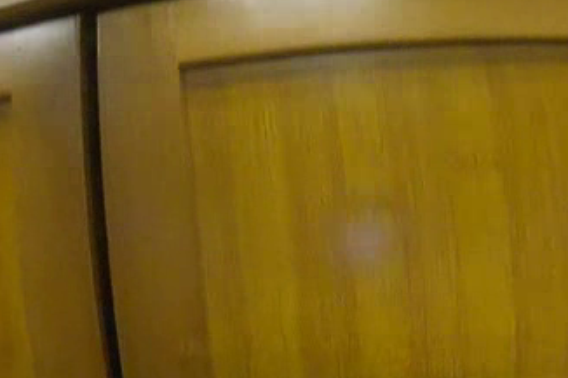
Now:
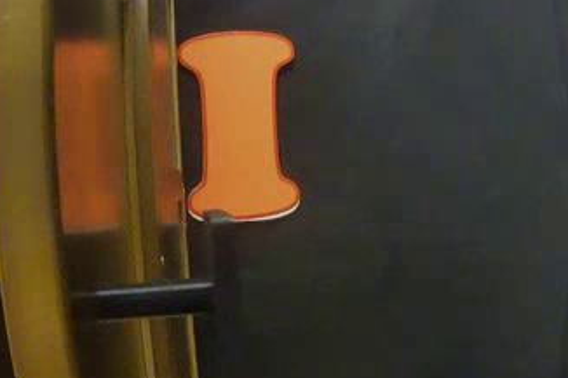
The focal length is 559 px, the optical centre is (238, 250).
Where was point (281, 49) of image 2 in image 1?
out of view
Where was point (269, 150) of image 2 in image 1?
out of view
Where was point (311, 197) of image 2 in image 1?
out of view
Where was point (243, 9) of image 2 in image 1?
hidden
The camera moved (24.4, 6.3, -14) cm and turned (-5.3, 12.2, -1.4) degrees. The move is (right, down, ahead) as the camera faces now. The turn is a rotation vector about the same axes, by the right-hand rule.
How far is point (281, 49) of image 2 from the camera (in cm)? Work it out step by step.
In image 1: out of view, so can't triangulate
Depth ≈ 71.6 cm
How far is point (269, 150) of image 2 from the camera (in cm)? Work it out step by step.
In image 1: out of view, so can't triangulate
Depth ≈ 73.5 cm
